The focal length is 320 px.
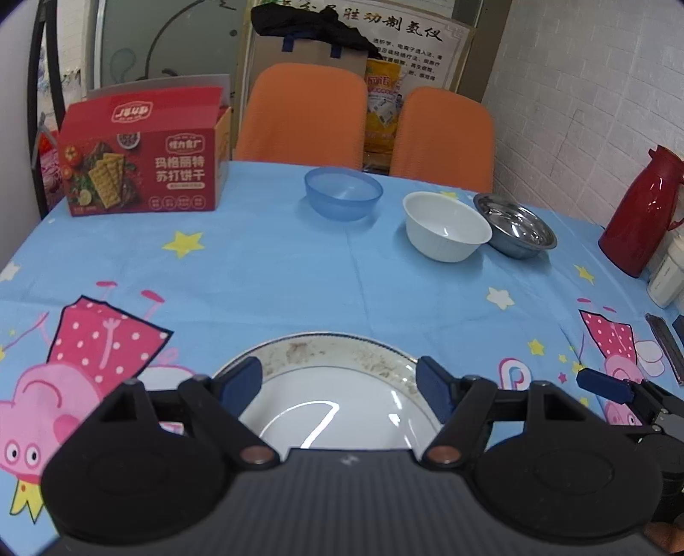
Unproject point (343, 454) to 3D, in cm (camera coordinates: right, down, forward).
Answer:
(-0.2, 3.6, 6.1)

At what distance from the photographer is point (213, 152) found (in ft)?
1.008

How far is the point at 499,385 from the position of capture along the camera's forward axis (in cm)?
24.8

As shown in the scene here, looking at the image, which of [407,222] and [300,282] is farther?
[407,222]

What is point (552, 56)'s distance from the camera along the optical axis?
2.376 feet

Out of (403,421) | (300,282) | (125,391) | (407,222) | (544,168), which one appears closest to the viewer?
(125,391)

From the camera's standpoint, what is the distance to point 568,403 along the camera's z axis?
7.4cm

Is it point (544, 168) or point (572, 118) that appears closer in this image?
point (572, 118)

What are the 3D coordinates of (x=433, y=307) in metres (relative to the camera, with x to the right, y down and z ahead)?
(0.079, 0.023, 0.306)

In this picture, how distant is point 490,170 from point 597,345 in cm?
80.6

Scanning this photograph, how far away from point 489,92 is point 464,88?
11.4 cm

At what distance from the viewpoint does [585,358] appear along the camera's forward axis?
0.285 meters

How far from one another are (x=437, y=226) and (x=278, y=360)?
0.293 meters

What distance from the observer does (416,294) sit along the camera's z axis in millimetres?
315

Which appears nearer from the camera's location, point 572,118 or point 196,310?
point 196,310

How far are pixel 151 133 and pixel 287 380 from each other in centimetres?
29.8

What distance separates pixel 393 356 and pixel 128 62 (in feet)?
5.349

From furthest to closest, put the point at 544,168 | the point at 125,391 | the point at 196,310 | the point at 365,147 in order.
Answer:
the point at 365,147, the point at 544,168, the point at 196,310, the point at 125,391

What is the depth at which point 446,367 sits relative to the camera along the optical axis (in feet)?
0.832

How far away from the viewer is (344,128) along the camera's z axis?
0.803 metres

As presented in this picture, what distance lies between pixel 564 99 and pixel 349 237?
93.5 centimetres

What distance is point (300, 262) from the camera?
317 mm

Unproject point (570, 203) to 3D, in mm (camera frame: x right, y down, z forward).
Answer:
(641, -239, 763)
